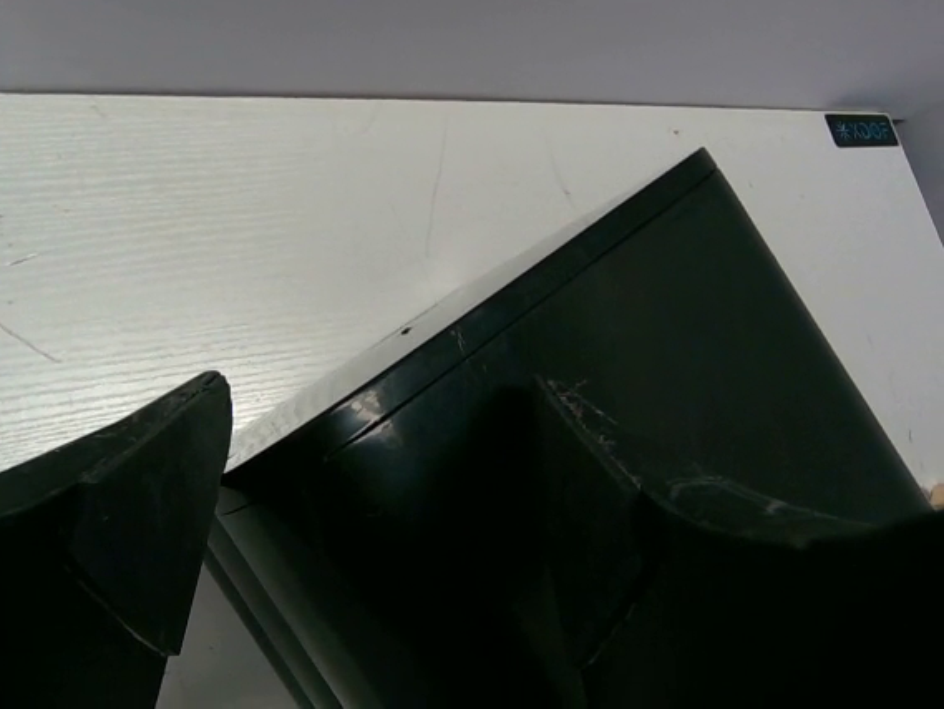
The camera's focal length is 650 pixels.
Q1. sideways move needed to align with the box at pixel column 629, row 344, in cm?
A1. Close to 6.4cm right.

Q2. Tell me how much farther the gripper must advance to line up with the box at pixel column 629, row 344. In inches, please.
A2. 0.7in along the approach axis.

